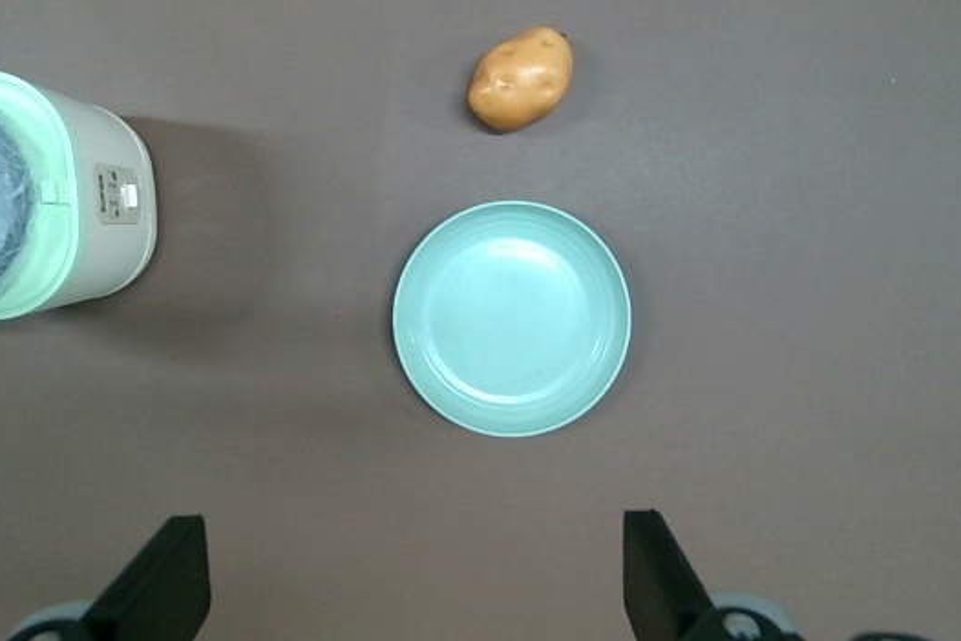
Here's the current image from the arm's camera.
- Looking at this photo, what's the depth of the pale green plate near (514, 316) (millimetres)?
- It's roughly 604 millimetres from the lens.
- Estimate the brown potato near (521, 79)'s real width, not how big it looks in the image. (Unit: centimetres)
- About 9.2 centimetres, judging by the image.
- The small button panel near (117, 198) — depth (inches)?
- Close to 20.1 inches.
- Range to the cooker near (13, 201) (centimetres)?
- Approximately 42.8 centimetres.
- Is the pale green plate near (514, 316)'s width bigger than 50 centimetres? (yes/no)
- No.
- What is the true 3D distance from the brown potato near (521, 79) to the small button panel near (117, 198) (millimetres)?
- It's about 314 millimetres.
